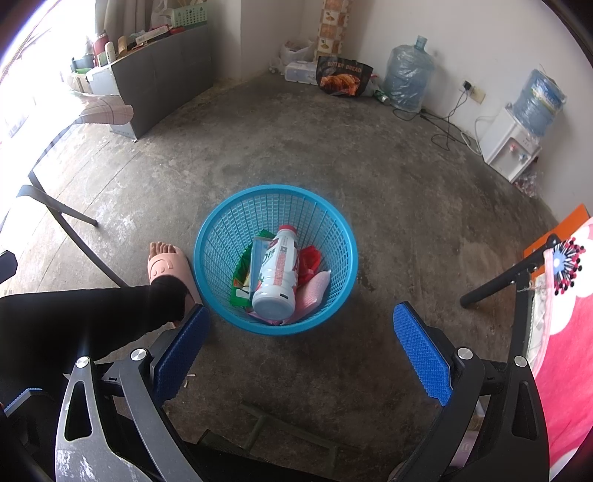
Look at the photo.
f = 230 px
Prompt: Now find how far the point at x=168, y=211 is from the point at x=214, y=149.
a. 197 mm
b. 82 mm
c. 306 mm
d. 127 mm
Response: c

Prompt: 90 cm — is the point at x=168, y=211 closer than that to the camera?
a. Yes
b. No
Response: a

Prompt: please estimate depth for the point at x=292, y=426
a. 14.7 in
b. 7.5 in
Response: a

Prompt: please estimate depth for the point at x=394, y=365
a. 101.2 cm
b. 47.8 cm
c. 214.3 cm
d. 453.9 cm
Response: b

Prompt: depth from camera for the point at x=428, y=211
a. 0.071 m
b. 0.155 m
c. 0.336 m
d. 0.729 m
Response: d

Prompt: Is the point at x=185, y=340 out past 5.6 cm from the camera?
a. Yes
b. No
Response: a

